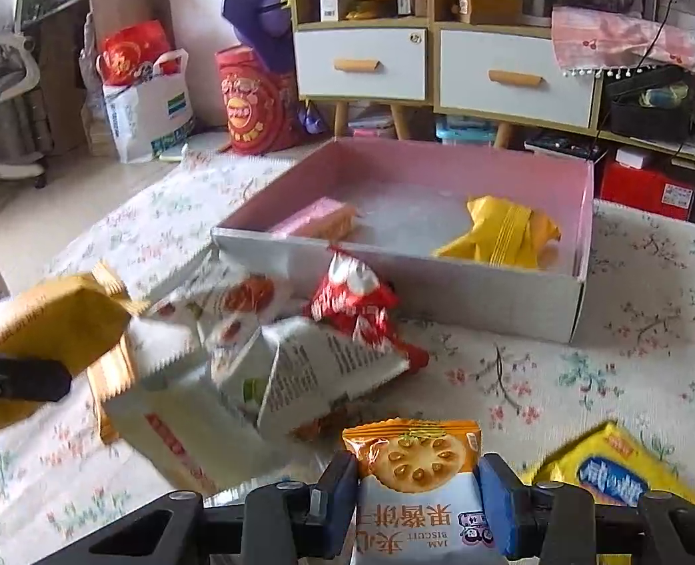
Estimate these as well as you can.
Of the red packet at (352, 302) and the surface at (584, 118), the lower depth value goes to the red packet at (352, 302).
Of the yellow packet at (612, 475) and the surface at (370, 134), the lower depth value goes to the yellow packet at (612, 475).
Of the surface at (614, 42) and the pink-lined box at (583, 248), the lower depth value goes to the pink-lined box at (583, 248).
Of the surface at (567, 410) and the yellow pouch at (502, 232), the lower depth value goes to the surface at (567, 410).
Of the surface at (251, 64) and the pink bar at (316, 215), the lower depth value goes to the pink bar at (316, 215).
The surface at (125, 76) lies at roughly 150.6 centimetres from the camera.
